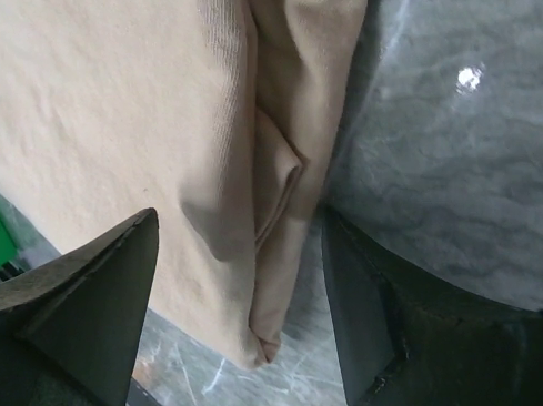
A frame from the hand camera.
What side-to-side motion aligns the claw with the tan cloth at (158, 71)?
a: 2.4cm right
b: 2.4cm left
b

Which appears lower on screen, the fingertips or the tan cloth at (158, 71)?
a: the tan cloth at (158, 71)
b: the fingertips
b

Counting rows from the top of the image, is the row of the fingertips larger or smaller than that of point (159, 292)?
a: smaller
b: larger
a

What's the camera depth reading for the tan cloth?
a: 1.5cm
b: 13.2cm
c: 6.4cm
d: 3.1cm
b

